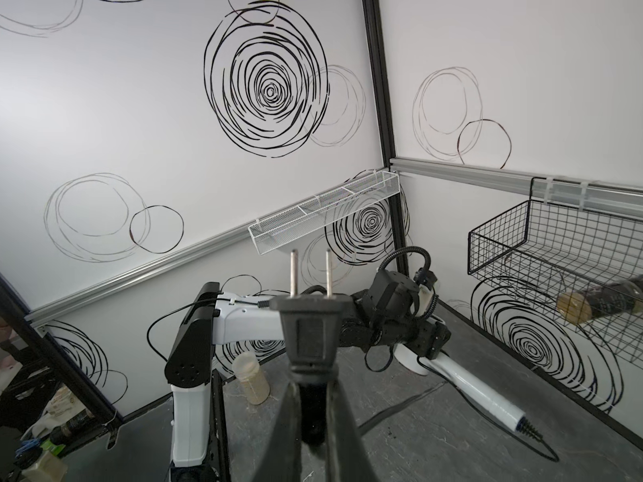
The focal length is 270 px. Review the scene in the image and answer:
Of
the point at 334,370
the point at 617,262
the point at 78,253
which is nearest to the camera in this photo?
the point at 334,370

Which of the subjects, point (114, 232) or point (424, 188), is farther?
point (424, 188)

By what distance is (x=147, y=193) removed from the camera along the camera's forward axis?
629mm

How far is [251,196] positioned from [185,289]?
0.304 meters

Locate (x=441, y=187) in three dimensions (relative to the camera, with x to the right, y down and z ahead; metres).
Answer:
(0.320, -0.135, 0.737)

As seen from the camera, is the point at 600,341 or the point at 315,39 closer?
the point at 600,341

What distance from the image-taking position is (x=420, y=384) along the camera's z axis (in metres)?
0.674

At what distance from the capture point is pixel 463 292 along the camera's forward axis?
2.666 feet

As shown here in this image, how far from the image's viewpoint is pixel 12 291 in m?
0.572

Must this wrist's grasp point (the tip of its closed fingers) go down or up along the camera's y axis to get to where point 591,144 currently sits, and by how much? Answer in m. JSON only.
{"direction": "up", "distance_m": 0.189}

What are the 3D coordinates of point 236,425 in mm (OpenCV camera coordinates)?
(-220, 443, 688)

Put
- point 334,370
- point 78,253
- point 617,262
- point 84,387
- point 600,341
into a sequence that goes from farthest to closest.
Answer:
point 84,387, point 78,253, point 600,341, point 617,262, point 334,370

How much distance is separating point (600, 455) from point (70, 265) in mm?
1125

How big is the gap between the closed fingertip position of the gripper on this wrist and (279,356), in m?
0.818

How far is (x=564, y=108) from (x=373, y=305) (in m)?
0.424

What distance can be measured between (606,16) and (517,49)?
4.37 inches

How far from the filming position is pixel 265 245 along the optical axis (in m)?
0.705

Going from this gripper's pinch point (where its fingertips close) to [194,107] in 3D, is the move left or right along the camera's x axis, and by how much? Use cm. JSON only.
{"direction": "left", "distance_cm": 29.3}

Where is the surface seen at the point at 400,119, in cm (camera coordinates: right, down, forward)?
(22.3, -32.1, 77.0)

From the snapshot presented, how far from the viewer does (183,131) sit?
24.45 inches

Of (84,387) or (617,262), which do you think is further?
(84,387)

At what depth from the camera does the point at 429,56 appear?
2.029ft

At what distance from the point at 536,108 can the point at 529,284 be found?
34.7 centimetres

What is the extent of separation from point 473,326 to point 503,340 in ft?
0.266

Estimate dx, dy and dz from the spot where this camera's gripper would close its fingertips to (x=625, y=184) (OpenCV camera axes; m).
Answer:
(0.448, -0.128, 0.316)

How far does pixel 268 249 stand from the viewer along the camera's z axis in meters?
0.696

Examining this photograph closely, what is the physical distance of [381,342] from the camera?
0.470 m
